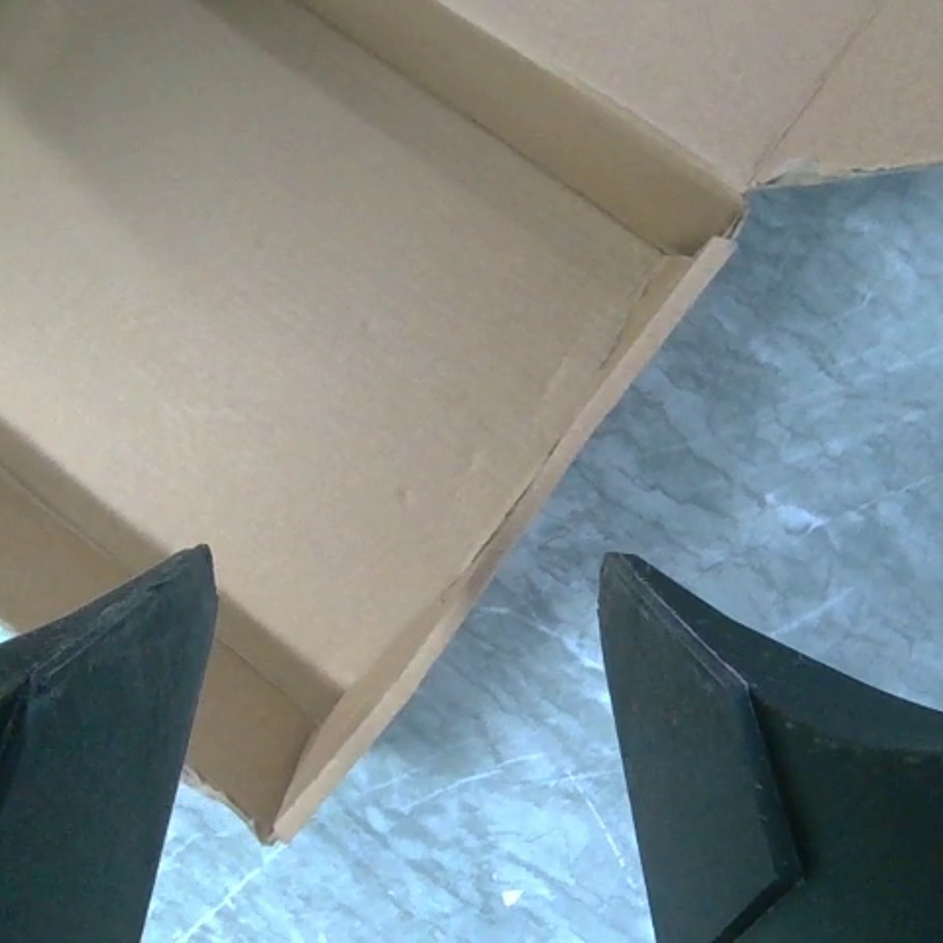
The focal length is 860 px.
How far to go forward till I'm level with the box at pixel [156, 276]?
Something like 13.7cm.
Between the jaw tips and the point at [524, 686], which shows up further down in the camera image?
In the camera image, the point at [524, 686] appears further down.
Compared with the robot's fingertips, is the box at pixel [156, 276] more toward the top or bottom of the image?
The box at pixel [156, 276] is nearer the top of the image than the robot's fingertips.
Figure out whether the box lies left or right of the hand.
From what I can see, left.
